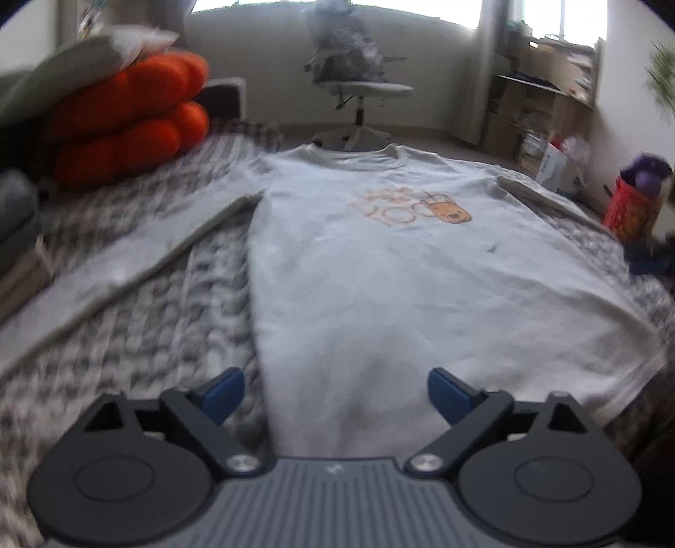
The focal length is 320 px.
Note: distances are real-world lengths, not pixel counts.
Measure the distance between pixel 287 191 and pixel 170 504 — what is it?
341 mm

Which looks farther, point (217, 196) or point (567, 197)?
point (567, 197)

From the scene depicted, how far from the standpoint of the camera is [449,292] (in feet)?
0.753

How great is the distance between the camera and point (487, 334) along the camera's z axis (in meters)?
0.198

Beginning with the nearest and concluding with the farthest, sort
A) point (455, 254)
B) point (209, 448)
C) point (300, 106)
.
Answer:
point (209, 448) < point (455, 254) < point (300, 106)

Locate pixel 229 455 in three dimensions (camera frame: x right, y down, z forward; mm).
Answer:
(-24, 36, 64)

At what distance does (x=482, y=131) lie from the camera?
6.956 feet

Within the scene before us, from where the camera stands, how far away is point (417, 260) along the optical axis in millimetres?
258

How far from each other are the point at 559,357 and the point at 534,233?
0.191m

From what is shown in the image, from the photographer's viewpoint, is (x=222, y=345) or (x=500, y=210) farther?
(x=500, y=210)

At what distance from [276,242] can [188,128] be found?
475 millimetres

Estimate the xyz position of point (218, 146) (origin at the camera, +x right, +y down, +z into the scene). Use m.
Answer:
(-0.259, -0.342, 0.618)

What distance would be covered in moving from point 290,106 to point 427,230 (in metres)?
2.185

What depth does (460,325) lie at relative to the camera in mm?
204

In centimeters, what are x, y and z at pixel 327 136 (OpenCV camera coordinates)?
(-4.3, -105.2, 187.0)

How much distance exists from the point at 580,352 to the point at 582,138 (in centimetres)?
226.8

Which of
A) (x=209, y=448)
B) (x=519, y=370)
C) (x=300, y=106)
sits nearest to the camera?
(x=209, y=448)

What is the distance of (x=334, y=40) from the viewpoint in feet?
4.598

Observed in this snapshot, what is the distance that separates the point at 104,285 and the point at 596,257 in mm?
552

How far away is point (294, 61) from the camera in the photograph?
1763mm

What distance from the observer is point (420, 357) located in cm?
18.2

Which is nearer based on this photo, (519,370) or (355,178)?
(519,370)

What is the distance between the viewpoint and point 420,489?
5.4cm
